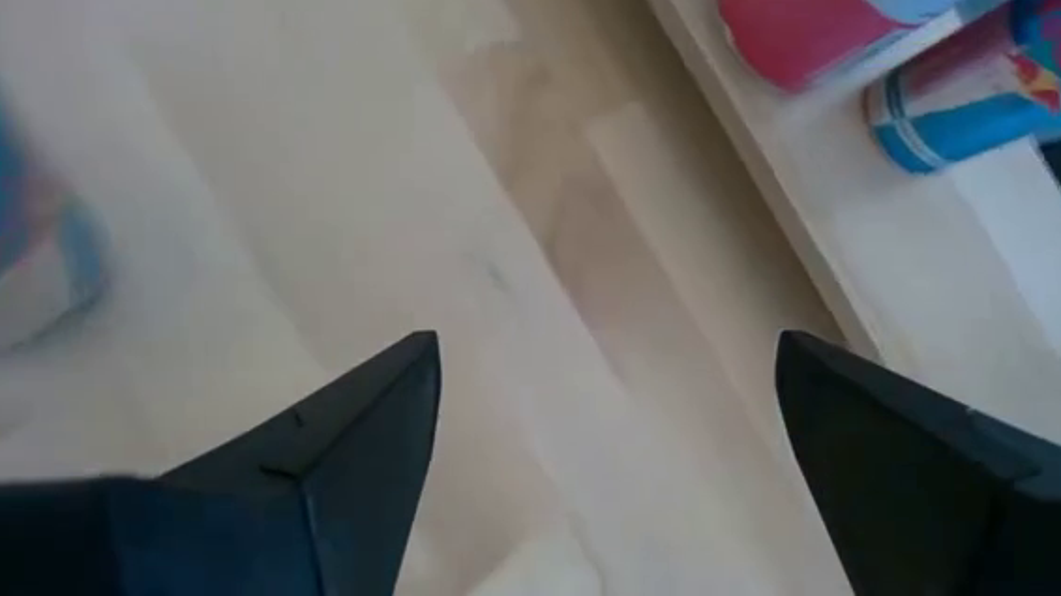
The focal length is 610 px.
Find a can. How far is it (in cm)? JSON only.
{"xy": [1058, 55], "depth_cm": 20.5}
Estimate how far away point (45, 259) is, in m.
0.185
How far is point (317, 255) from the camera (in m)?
0.216
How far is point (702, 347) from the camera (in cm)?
26.6
